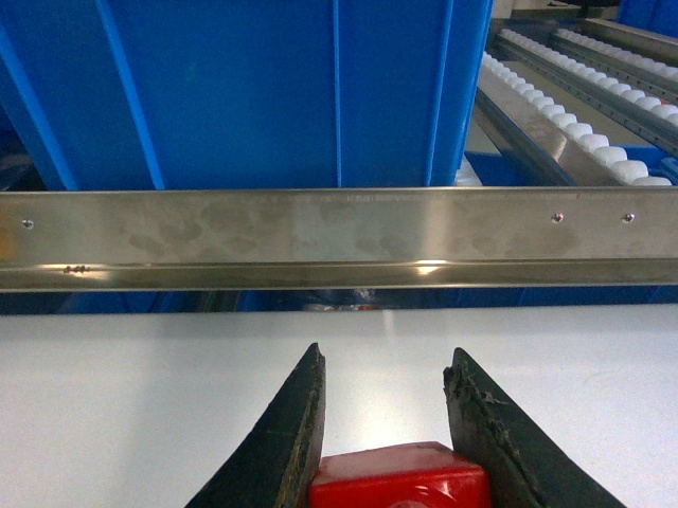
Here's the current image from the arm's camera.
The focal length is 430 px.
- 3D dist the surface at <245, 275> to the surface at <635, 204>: 311 mm
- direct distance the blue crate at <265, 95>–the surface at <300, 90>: 23 mm
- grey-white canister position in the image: no grey-white canister visible
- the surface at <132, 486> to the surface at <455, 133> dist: 363 mm
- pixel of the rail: <340, 238>
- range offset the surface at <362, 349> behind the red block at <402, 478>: 350 mm
